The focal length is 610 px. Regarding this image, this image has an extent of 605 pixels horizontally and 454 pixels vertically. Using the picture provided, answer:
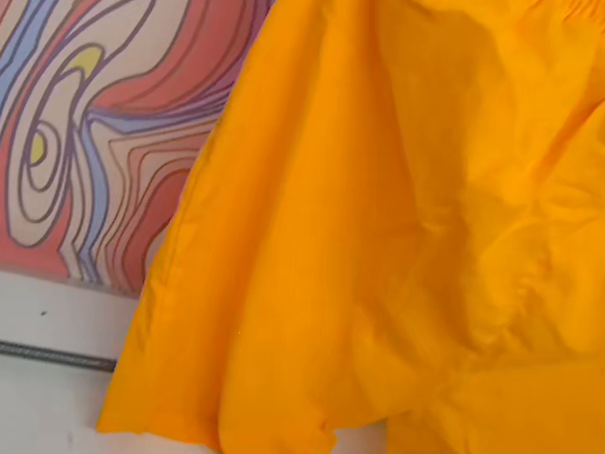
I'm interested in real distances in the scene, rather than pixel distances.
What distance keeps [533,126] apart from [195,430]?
37.6 centimetres

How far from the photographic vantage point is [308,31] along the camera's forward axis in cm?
42.7

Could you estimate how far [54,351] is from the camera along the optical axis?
57.3 centimetres

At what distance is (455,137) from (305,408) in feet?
0.95

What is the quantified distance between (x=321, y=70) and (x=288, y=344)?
220 mm

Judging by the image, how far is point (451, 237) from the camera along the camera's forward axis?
1.375ft

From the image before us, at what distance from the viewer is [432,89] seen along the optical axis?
0.40 metres

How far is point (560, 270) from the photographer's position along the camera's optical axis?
0.42 m

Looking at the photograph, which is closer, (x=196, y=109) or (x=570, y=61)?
(x=570, y=61)

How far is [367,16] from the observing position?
0.42 meters

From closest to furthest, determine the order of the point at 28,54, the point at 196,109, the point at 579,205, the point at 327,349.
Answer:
the point at 579,205 < the point at 327,349 < the point at 28,54 < the point at 196,109

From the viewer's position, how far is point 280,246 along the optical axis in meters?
0.48

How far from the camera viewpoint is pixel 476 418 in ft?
1.64

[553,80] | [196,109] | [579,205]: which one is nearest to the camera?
[553,80]

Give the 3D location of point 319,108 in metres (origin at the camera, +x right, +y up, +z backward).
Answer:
(0.008, 0.073, -0.436)

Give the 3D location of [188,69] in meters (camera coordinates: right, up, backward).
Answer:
(-0.119, 0.146, -0.632)

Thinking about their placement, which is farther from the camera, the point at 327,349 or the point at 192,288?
the point at 327,349

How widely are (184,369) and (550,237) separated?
0.30 metres

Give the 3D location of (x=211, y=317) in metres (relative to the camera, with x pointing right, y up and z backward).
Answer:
(-0.080, -0.074, -0.518)

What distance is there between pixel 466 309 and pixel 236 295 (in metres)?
0.19

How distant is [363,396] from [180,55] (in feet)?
1.17

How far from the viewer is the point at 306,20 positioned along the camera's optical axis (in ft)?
1.39
